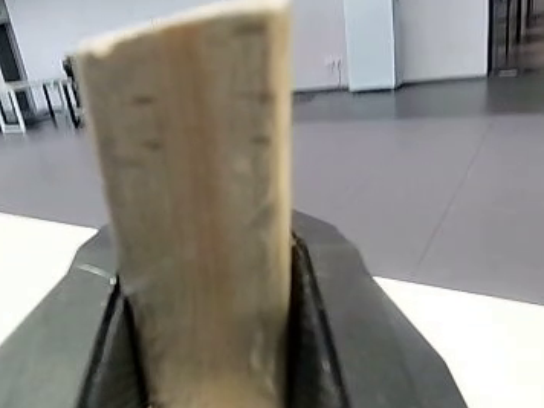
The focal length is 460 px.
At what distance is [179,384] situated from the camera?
2.80 inches

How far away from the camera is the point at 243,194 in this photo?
60mm

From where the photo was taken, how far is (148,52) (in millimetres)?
54

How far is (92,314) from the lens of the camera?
0.198ft

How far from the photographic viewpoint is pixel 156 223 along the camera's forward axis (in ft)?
0.197

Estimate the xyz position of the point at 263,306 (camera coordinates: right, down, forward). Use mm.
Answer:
(-1, 15, 66)

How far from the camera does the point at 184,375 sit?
0.070 metres

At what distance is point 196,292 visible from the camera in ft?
0.210

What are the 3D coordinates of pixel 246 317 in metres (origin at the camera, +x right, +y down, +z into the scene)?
(-0.004, 0.016, 0.067)

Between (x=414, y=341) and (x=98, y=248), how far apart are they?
1.89 inches

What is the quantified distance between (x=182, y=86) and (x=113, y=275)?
0.099ft

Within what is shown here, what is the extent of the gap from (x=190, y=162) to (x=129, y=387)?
34mm

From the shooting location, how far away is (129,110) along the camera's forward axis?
5.5cm

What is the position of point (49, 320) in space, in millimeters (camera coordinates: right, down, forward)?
(-30, 16, 60)

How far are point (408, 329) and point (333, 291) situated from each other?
0.011 metres

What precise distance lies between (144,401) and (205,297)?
0.024 meters

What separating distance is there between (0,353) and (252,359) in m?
0.035

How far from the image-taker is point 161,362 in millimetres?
69
